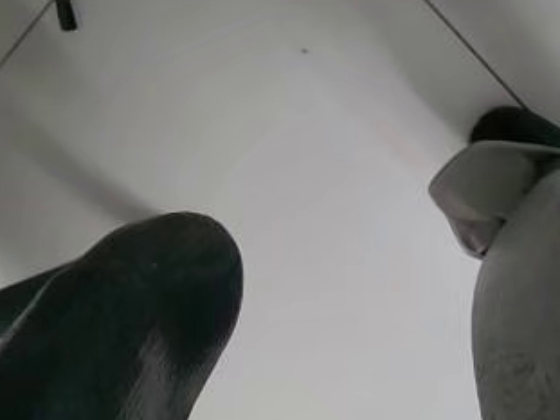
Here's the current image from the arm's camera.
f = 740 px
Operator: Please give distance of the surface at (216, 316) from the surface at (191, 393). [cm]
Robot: ~1.0 centimetres
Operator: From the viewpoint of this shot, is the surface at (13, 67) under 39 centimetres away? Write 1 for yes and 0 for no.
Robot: 0
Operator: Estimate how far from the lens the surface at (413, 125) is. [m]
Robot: ~0.600 metres
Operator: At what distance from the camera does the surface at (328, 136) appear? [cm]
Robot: ~62.2 centimetres
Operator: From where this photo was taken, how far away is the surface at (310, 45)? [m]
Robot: ~0.605 metres
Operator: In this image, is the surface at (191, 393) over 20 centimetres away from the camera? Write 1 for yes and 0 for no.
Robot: 0
